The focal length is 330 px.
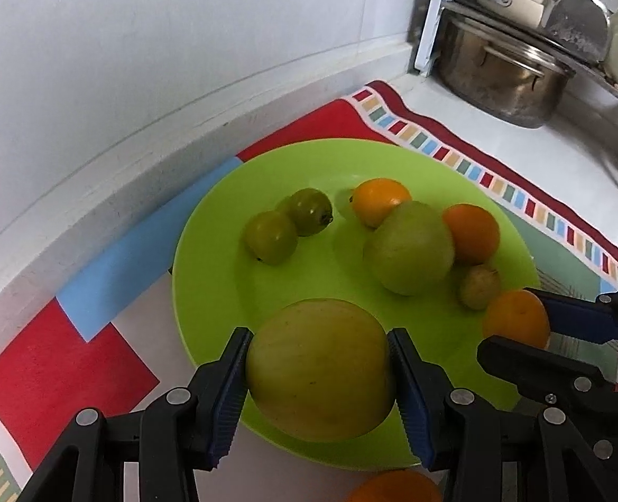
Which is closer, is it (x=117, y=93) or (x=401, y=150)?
(x=117, y=93)

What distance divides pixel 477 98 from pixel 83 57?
1.391 ft

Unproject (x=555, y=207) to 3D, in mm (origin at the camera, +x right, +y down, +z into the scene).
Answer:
(243, -44, 252)

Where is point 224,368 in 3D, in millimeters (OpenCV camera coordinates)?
(-25, 35, 91)

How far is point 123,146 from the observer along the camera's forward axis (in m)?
0.168

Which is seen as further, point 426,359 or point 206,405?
point 426,359

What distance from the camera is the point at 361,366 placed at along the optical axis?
0.088 metres

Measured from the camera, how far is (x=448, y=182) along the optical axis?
22.3 centimetres

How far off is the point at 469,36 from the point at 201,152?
350mm

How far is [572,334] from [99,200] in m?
0.258

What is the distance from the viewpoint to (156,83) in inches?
6.38

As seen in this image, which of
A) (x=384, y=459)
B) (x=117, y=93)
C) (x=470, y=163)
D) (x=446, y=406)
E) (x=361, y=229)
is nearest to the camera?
(x=446, y=406)

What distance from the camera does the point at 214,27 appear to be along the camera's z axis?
167mm

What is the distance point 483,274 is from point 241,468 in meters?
0.159

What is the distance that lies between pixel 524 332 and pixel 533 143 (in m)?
0.339

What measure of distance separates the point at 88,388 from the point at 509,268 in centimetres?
26.0

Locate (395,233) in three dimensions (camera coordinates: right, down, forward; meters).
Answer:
(0.041, -0.008, 0.150)

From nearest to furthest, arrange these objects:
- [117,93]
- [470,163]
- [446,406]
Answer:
[446,406] → [117,93] → [470,163]

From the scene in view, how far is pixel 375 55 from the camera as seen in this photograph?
0.322 meters

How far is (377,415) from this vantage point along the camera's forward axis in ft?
0.292

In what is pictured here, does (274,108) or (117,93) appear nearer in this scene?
(117,93)

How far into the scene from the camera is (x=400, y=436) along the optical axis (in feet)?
0.400

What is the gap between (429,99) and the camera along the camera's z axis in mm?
357
